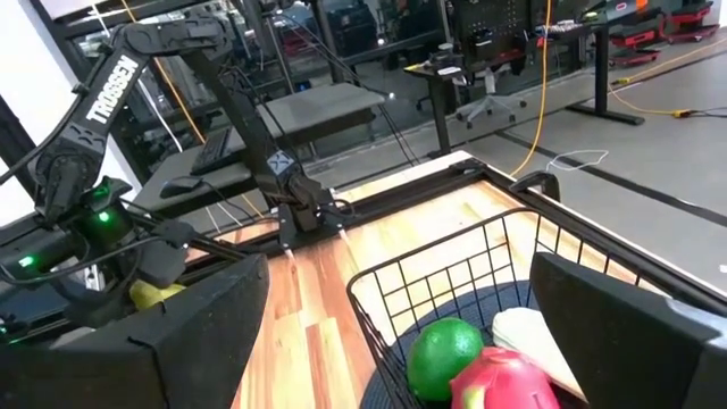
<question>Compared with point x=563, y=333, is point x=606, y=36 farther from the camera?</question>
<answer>yes</answer>
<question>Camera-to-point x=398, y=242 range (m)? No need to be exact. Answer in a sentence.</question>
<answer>It's about 0.6 m away.</answer>
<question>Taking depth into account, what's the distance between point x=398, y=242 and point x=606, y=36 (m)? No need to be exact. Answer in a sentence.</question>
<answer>They're about 3.2 m apart.</answer>
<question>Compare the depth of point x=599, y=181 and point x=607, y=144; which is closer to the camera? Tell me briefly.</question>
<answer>Point x=599, y=181, by the look of it.</answer>
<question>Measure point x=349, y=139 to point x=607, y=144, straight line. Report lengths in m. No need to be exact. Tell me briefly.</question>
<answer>Estimated: 2.3 m.</answer>
